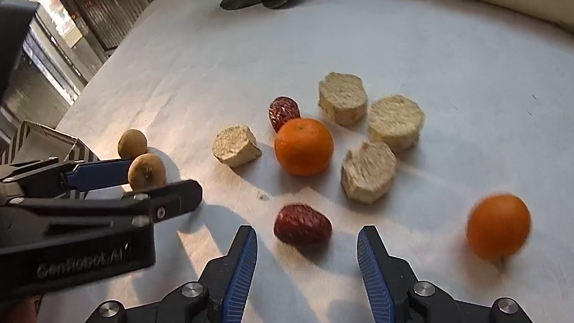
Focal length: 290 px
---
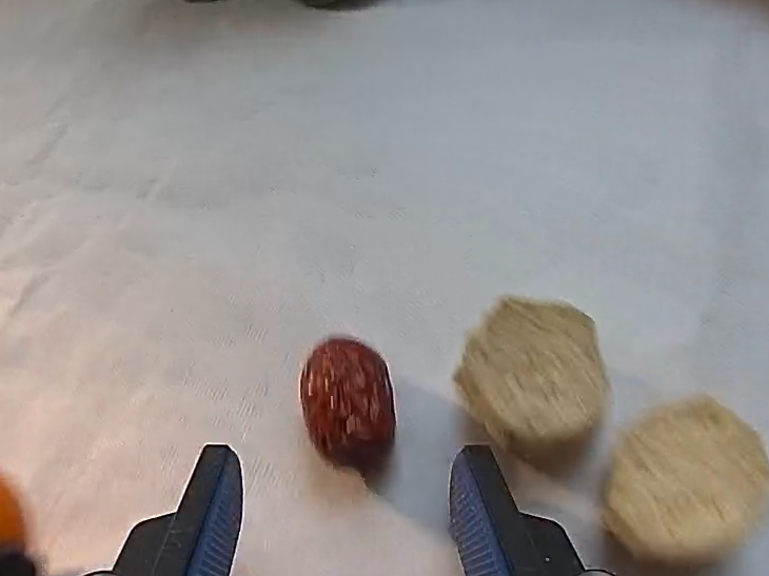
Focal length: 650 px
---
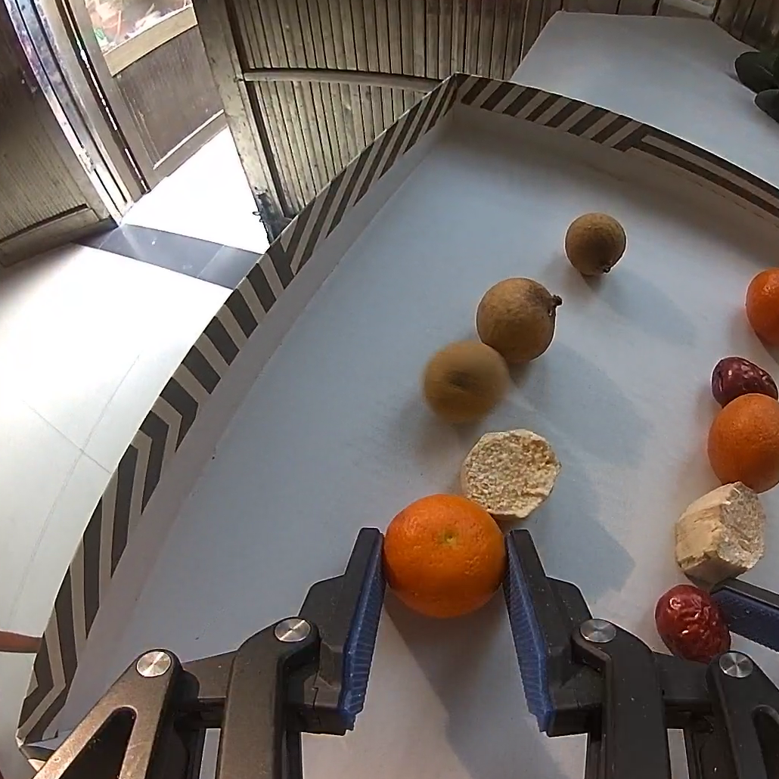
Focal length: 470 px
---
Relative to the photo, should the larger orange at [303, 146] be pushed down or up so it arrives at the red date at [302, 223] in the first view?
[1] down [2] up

1

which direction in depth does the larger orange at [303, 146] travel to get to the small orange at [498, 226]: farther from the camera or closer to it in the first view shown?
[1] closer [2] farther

1

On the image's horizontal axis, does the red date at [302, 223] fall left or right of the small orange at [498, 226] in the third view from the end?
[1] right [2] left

2

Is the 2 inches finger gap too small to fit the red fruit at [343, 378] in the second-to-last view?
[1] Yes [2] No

2

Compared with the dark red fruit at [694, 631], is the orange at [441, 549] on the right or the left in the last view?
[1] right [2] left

2

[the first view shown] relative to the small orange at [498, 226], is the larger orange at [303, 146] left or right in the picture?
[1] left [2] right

1

